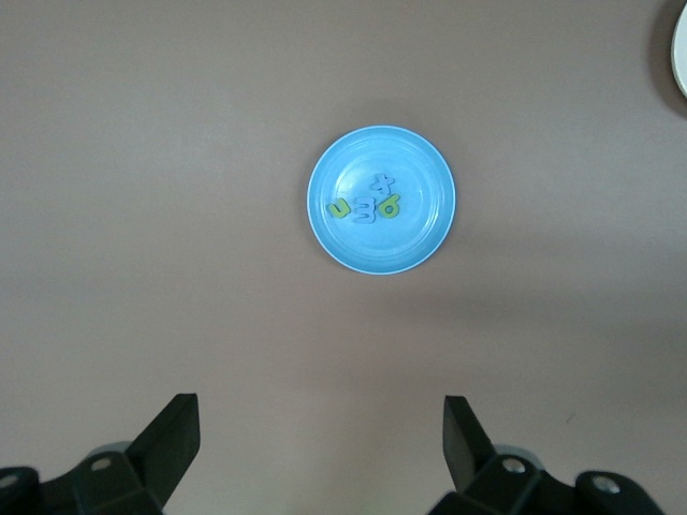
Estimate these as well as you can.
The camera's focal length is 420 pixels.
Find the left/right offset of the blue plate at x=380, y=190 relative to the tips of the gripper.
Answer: 5.6 centimetres right.
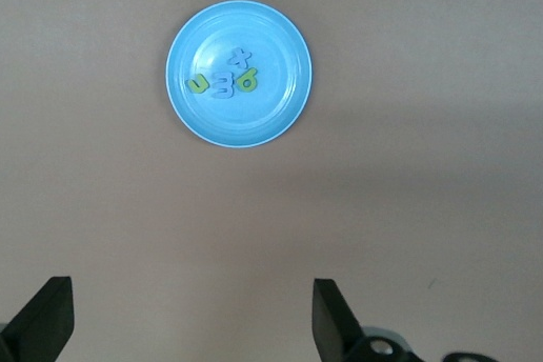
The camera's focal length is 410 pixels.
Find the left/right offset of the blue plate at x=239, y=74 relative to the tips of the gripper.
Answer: 4.0 centimetres right.
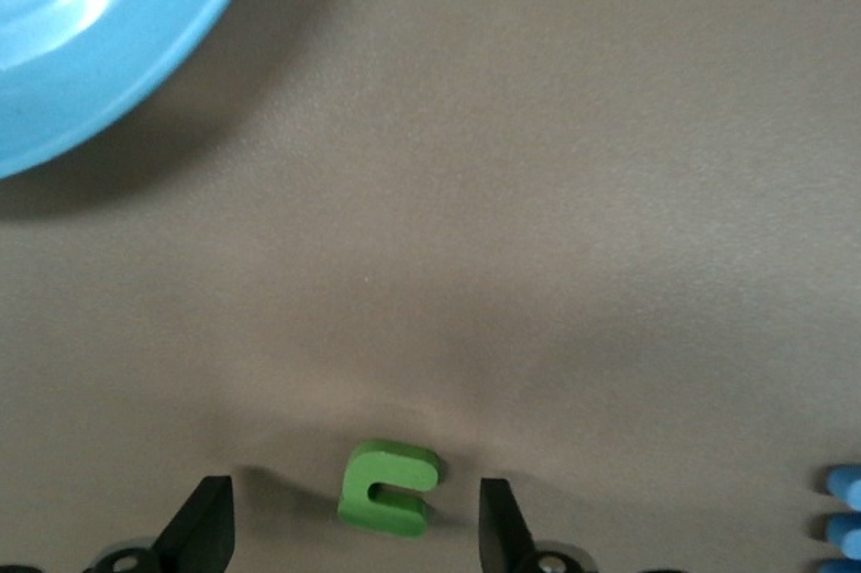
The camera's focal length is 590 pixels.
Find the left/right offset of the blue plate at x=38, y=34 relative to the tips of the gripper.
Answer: 7.1 centimetres left.
